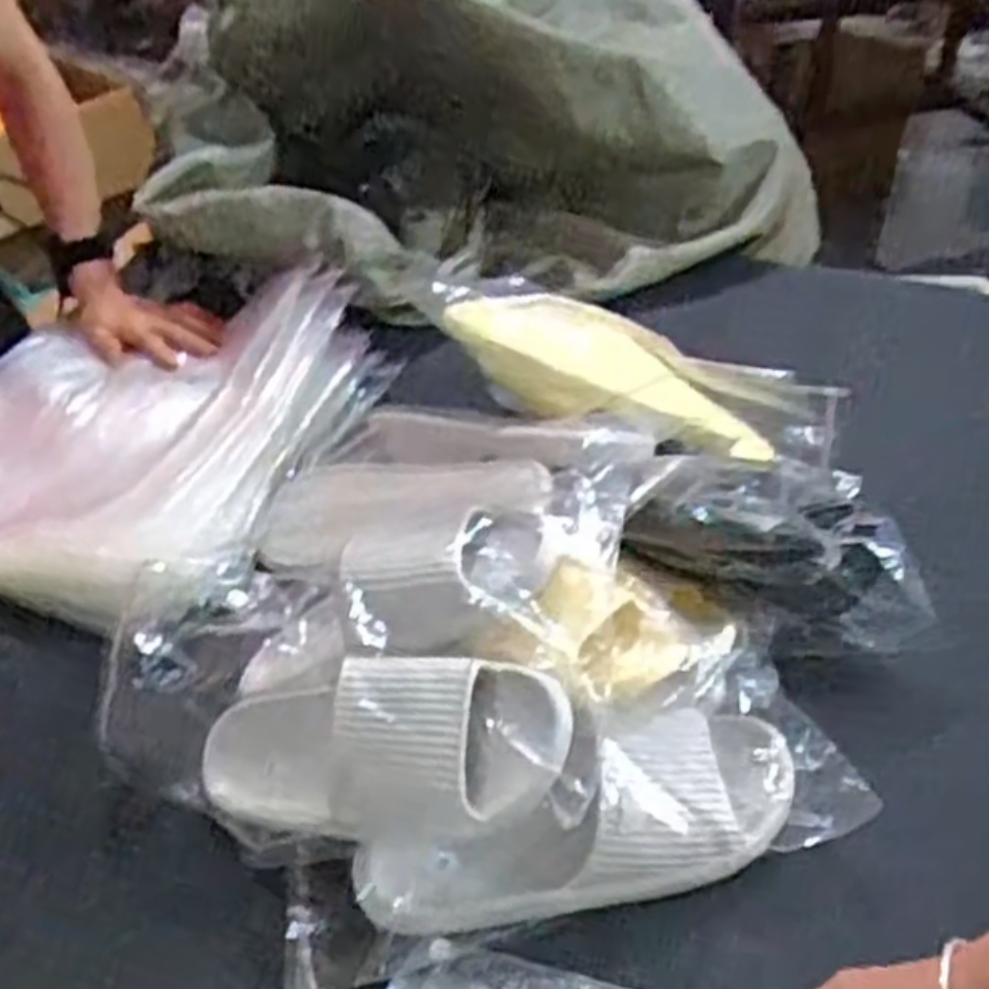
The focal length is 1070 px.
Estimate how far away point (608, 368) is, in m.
0.788
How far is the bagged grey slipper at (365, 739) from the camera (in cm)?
65.0
